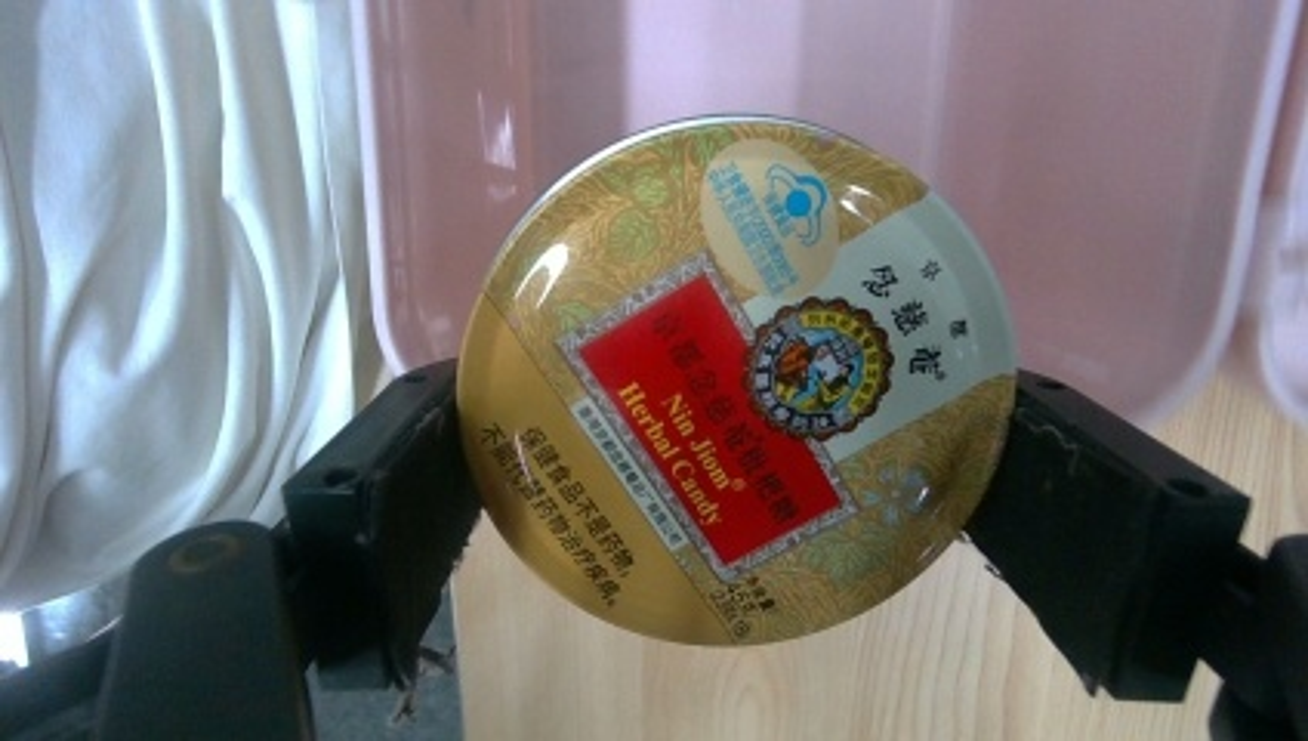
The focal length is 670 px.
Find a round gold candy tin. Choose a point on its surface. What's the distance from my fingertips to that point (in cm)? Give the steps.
Where the fingertips would meet: pixel (705, 409), depth ≈ 11.2 cm
Round gold candy tin: pixel (735, 378), depth ≈ 7.7 cm
Forward = object depth − fingertip depth = 7.7 − 11.2 = -3.5 cm
Right of the fingertips ≈ 0.1 cm
Down from the fingertips ≈ -0.6 cm
Total distance = √(forward² + right² + down²) = √((-3.5)² + 0.1² + (-0.6)²) = 3.6 cm
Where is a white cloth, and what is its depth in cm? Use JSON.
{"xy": [168, 260], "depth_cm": 23.6}
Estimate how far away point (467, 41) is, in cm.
23.0
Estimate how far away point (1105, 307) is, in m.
0.250
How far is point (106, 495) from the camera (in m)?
0.268
